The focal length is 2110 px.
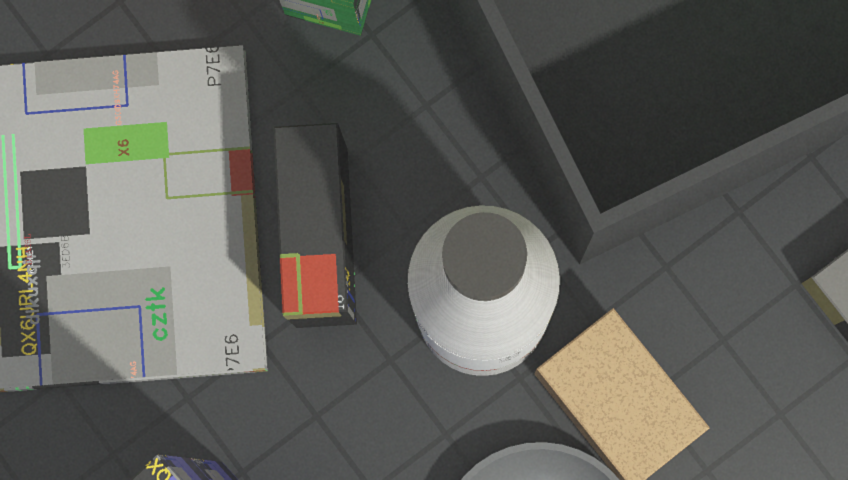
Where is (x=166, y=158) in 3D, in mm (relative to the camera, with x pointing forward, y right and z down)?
(970, -118, -37)

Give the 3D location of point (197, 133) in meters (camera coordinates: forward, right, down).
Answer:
(0.971, -0.104, -0.049)

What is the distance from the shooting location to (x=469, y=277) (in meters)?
0.740

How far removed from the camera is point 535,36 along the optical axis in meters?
0.982

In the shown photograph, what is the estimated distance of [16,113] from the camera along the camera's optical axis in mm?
974

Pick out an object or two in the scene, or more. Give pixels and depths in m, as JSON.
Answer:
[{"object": "bottle", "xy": [483, 289], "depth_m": 0.740}]

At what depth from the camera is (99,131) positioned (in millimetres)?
973

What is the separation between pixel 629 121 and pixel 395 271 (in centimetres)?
12.9

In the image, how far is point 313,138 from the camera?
2.984 ft

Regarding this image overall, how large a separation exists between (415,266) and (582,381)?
0.429 feet

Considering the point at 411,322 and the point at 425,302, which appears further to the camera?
the point at 411,322

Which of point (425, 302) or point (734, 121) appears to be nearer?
point (425, 302)

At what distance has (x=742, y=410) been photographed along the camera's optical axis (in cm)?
96.2

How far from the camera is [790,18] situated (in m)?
0.980

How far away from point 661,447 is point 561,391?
5.0cm

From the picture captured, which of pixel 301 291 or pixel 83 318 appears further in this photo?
pixel 83 318

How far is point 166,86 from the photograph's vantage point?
0.974m

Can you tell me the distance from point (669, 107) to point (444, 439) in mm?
185
